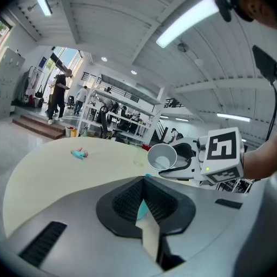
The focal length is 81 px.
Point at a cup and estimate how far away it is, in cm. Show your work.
Location: (162, 158)
Endpoints: (148, 160), (177, 153)
Span in pixels = √((177 − 148)² + (160 − 153)²) = 30 px
Physical span ≈ 7.9 cm
Distance = focal length × physical span / span in pixels = 81 × 7.9 / 30 = 21.3 cm
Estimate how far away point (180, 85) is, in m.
2.498
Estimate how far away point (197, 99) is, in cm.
281.2
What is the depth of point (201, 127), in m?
4.338
